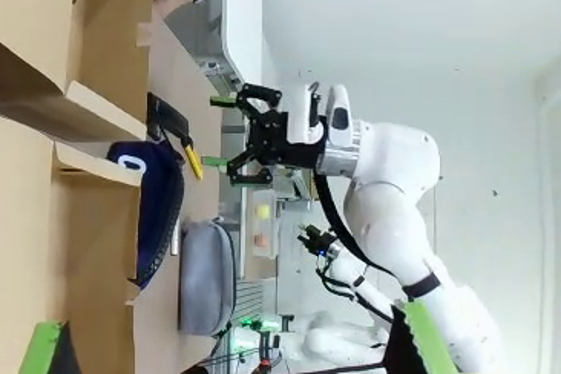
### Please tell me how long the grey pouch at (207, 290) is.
It's 21 centimeters long.

